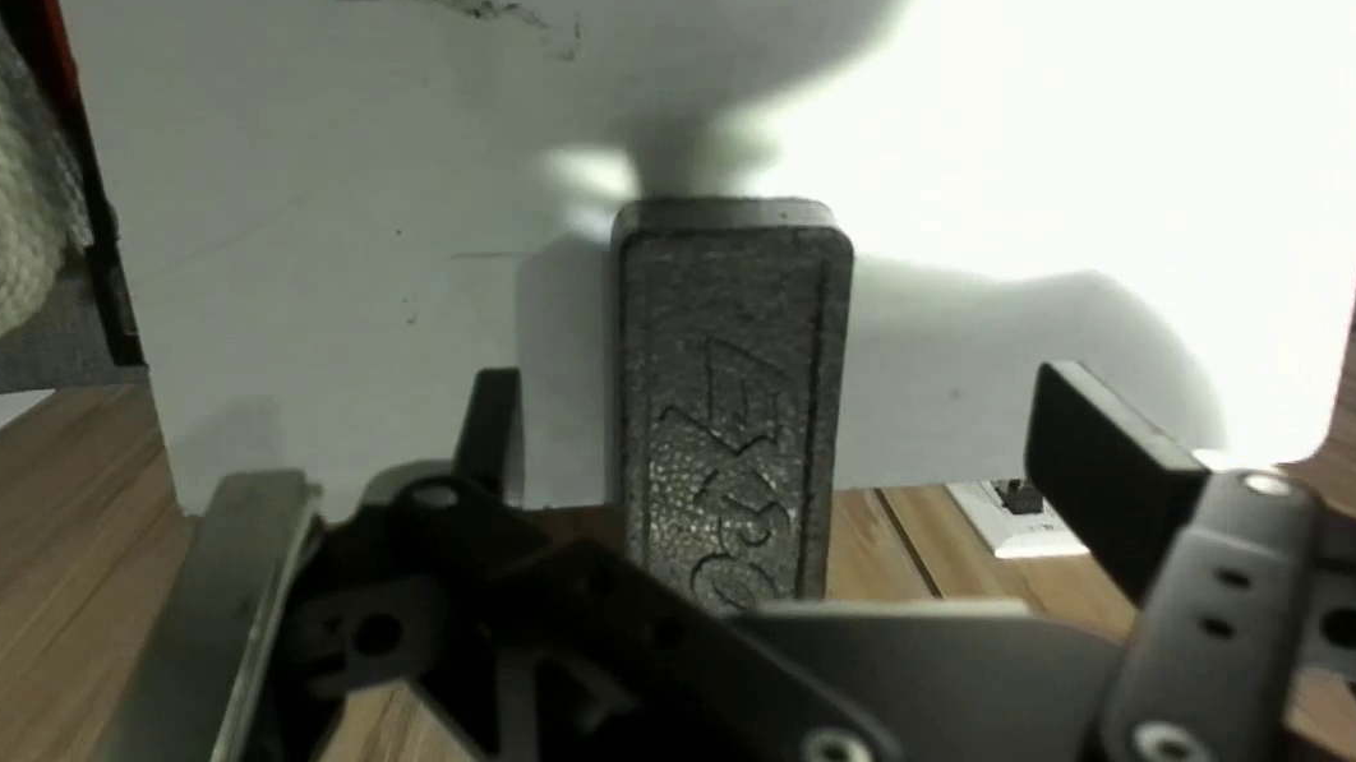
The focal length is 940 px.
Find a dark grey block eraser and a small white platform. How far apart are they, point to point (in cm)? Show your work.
Dark grey block eraser: at (736, 354), depth: about 21.8 cm
Small white platform: at (308, 201), depth: about 22.6 cm
Offset across the image: about 10.8 cm
Depth offset = 22.6 - 21.8 = 0.8 cm
Distance = sqrt(offset across the image^2 + depth offset^2) = sqrt(10.8^2 + 0.8^2) = 10.8 cm
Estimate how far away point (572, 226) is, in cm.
22.7
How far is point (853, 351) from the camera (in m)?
0.235
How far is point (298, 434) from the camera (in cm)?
24.4
